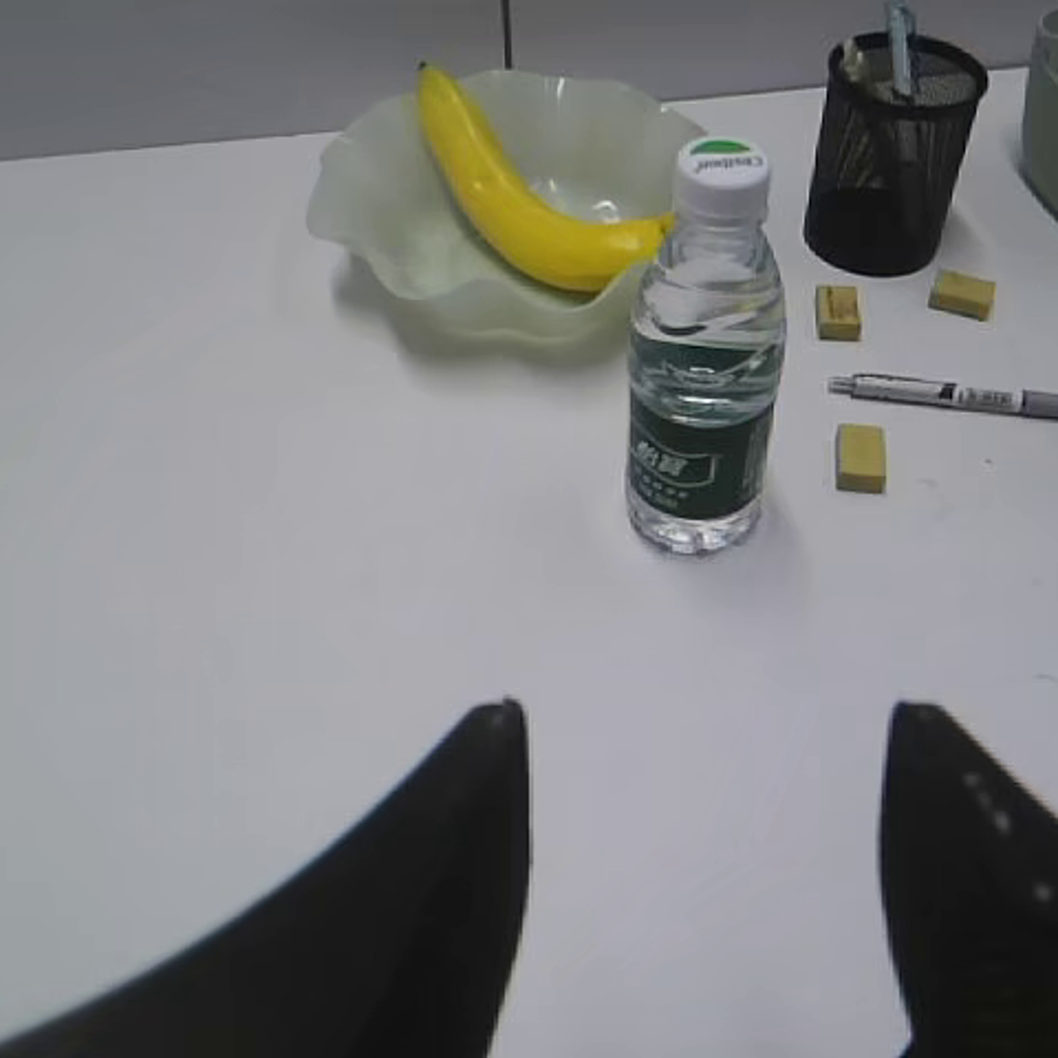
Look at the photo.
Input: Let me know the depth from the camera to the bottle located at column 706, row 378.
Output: Around 38.5 cm
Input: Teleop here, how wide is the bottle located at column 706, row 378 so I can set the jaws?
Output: Around 5.6 cm
